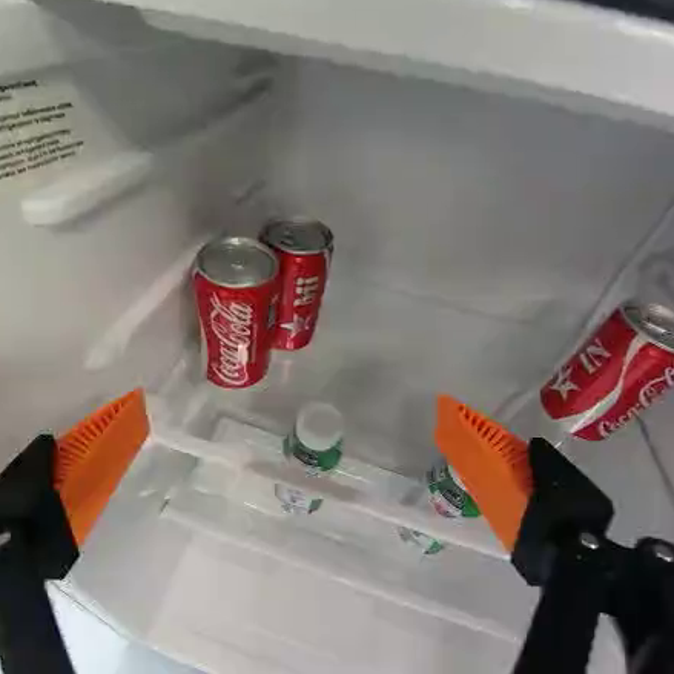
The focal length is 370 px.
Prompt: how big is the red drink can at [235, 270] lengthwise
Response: 11.2 cm

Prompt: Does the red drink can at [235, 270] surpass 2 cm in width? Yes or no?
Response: Yes

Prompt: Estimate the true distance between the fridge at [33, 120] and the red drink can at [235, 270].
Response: 12.5 cm

